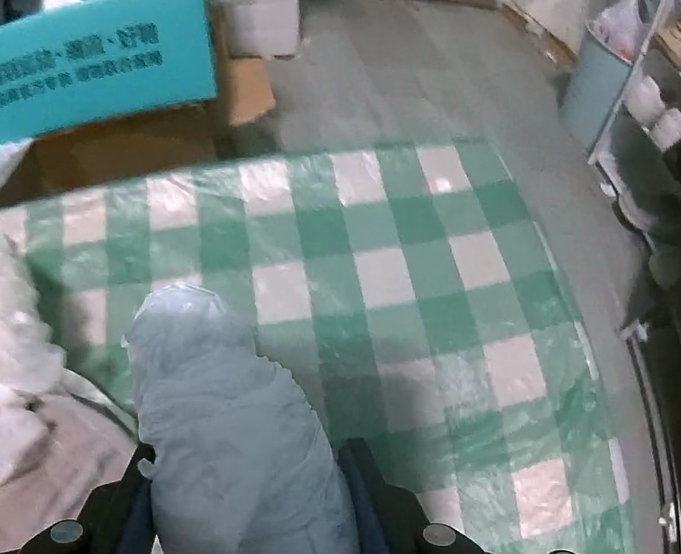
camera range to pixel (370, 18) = 1231 mm.
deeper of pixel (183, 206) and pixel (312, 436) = Pixel (183, 206).
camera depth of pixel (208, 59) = 404 mm.
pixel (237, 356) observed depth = 118 mm.
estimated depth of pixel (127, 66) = 378 mm.
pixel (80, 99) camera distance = 379 mm.
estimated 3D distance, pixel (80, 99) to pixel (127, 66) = 61 mm.
